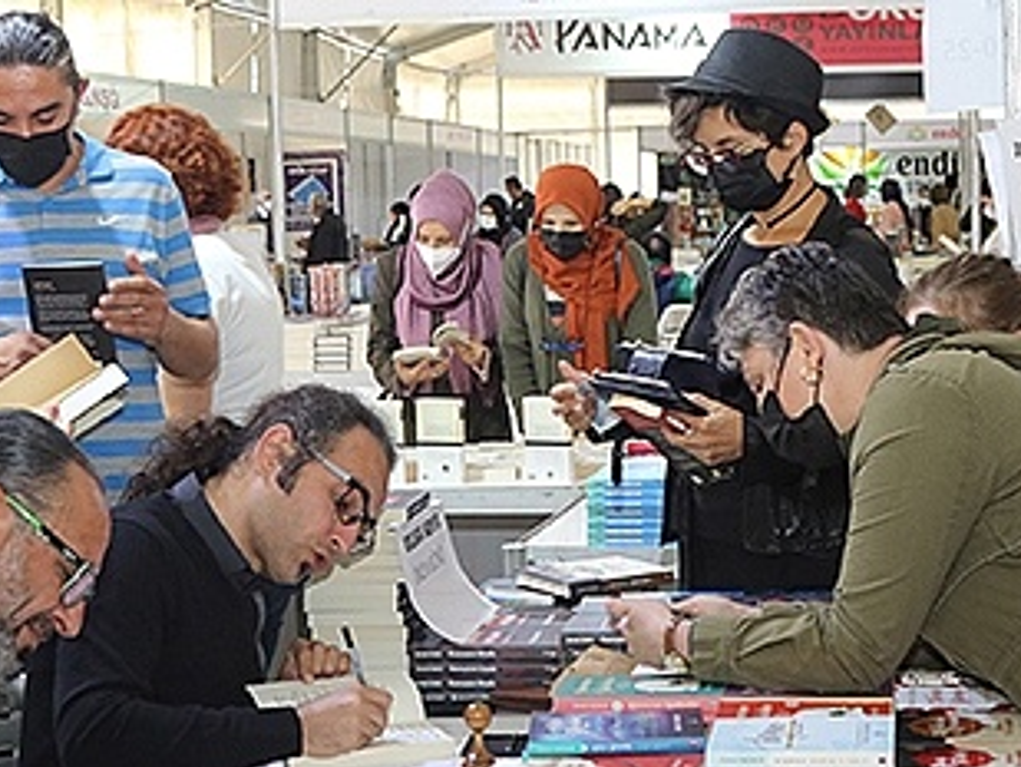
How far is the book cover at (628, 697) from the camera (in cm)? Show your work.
Edge pixels: (552, 691), (726, 695)
True size ~ 24.4 cm
Size in pixels = sqrt((726 - 552)**2 + (695 - 691)**2) = 174 px
Focal length ~ 2290 px
Distance from the camera = focal length * true size / size in pixels = 2290 * 24.4 / 174 = 321.1 cm
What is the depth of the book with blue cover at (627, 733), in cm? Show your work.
Edge pixels: (528, 735), (708, 729)
True size ~ 23.2 cm
Size in pixels = sqrt((708 - 528)**2 + (735 - 729)**2) = 180 px
Distance from the camera = focal length * true size / size in pixels = 2290 * 23.2 / 180 = 295.2 cm
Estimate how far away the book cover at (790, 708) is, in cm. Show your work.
Edge pixels: (712, 708), (894, 702)
True size ~ 23.8 cm
Size in pixels = sqrt((894 - 712)**2 + (708 - 702)**2) = 182 px
Distance from the camera = focal length * true size / size in pixels = 2290 * 23.8 / 182 = 299.5 cm
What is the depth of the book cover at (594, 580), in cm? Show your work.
Edge pixels: (515, 578), (673, 577)
True size ~ 29.3 cm
Size in pixels = sqrt((673 - 515)**2 + (578 - 577)**2) = 158 px
Distance from the camera = focal length * true size / size in pixels = 2290 * 29.3 / 158 = 424.7 cm
